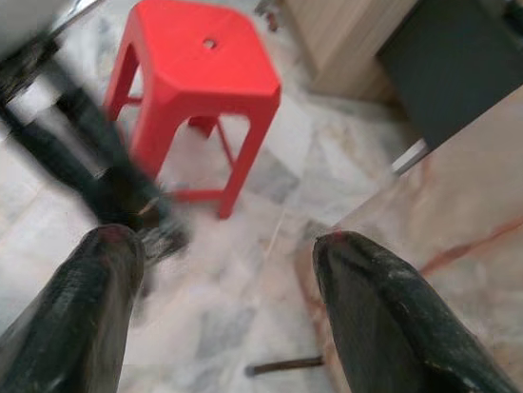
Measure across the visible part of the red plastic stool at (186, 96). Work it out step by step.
Actual span ≈ 37.0 cm
Endpoints: (115, 65), (266, 131)
Apparent span = sqrt((266 - 115)^2 + (131 - 65)^2) = 165 px
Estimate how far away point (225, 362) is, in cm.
87.3
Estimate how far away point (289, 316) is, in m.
0.987
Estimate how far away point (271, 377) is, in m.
0.891
